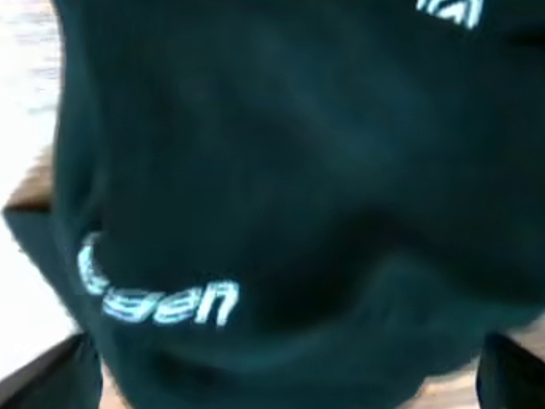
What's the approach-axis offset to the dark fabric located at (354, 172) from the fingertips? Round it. Still 8cm.
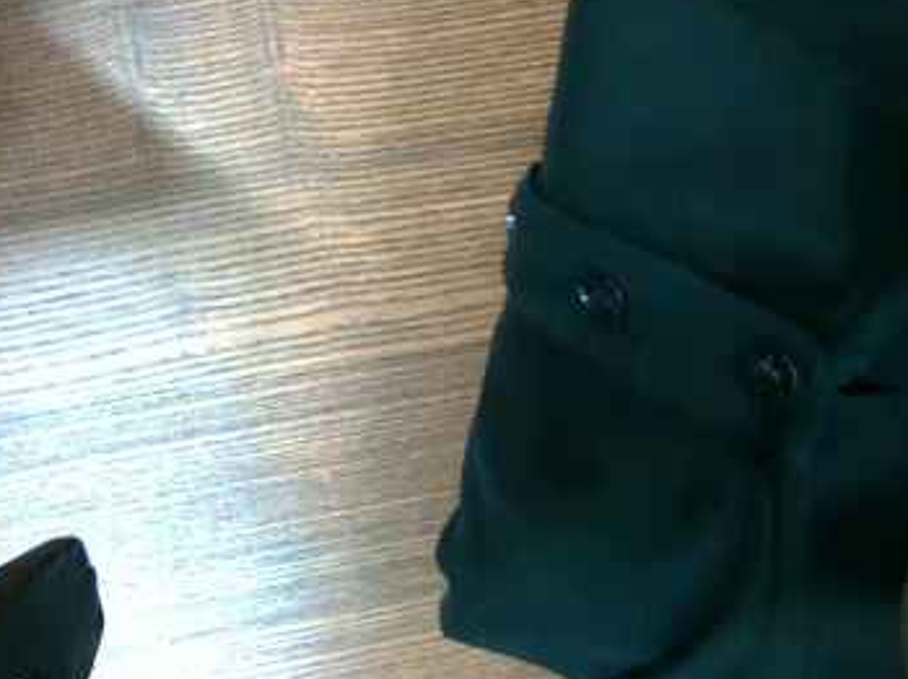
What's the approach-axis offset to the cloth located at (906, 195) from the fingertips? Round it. Still 10cm.
